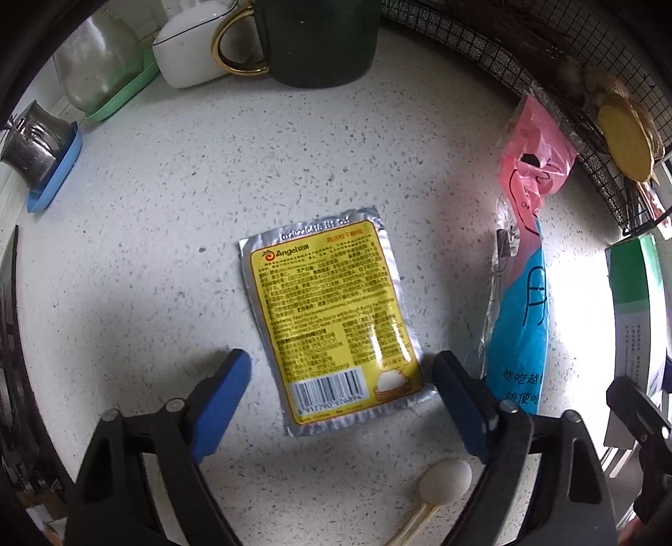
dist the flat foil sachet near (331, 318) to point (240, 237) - 6cm
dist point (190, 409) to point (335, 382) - 7cm
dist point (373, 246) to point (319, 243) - 3cm
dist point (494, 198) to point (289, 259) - 13cm
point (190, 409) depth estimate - 7cm
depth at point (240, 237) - 13cm
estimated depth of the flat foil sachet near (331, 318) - 12cm
